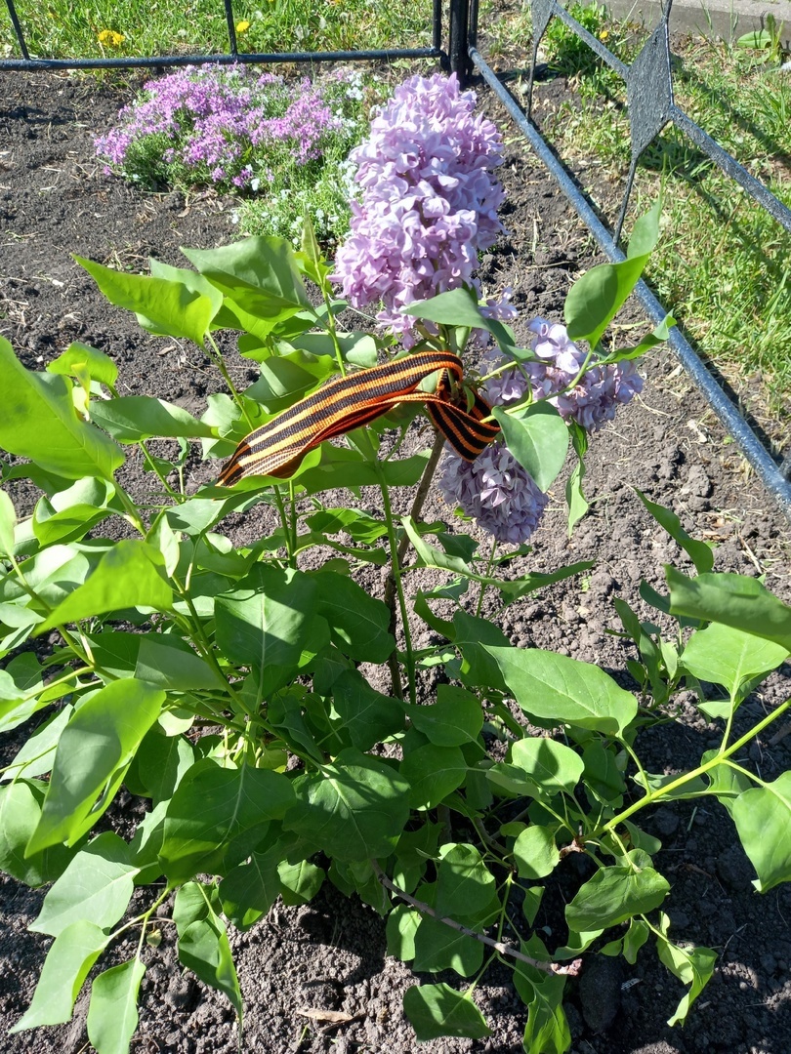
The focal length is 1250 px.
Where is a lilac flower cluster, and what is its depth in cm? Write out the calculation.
Location: (420, 200)
Opposite edges: (388, 325), (453, 76)
Apparent span = sqrt((453 - 388)**2 + (325 - 76)**2) = 257 px
Physical span ~ 14.8 cm
Distance = focal length * physical span / apparent span = 1250 * 14.8 / 257 = 72.0 cm
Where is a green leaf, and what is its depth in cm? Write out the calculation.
Location: (93, 760)
Opposite edges: (31, 853), (140, 682)
Apparent span = sqrt((140 - 31)**2 + (853 - 682)**2) = 203 px
Physical span ~ 9.1 cm
Distance = focal length * physical span / apparent span = 1250 * 9.1 / 203 = 56.0 cm
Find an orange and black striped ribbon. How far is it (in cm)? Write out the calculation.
Location: (365, 408)
Opposite edges: (224, 466), (477, 393)
Apparent span = sqrt((477 - 224)**2 + (466 - 393)**2) = 263 px
Physical span ~ 14.2 cm
Distance = focal length * physical span / apparent span = 1250 * 14.2 / 263 = 67.5 cm
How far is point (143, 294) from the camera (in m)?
0.66
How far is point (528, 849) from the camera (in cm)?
76.4
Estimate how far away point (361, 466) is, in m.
0.77
